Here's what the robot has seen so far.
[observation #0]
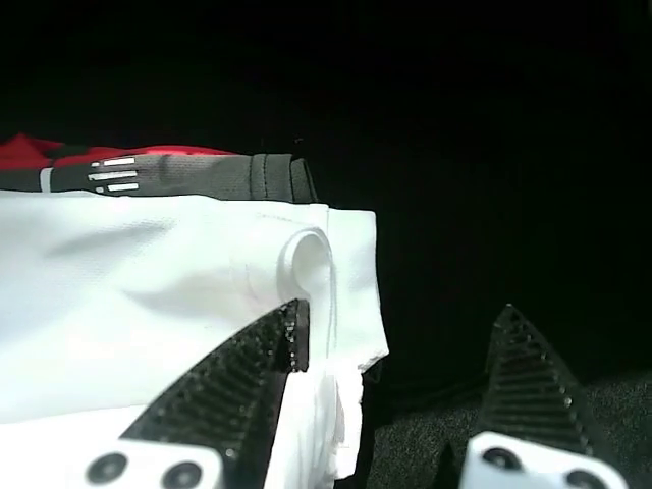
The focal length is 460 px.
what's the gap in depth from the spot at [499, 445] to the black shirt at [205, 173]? 5.0 inches
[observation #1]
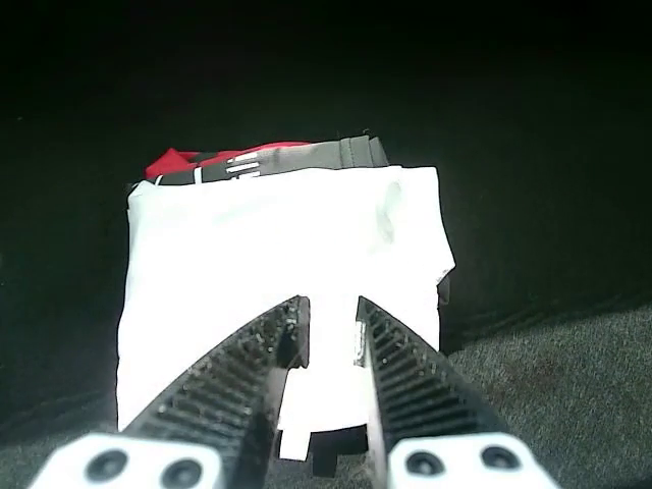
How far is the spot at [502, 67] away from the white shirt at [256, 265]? 10.6 inches
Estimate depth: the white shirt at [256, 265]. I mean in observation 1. 9.9 inches
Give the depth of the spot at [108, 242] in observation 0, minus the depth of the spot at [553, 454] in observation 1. -5.7 inches
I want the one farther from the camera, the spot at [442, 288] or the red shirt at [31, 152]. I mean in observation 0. the spot at [442, 288]
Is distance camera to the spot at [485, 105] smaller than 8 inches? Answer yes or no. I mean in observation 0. no
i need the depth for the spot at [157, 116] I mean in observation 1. 13.0 inches
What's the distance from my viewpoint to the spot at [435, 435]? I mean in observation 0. 10.7 inches
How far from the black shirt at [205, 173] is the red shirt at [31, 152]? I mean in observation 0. 3.5 inches
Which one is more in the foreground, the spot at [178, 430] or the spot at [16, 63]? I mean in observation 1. the spot at [178, 430]
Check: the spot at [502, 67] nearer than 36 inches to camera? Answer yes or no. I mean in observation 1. yes
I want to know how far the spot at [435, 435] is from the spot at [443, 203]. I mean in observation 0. 5.5 inches
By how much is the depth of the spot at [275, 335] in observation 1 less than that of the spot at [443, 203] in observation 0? 7.0 inches
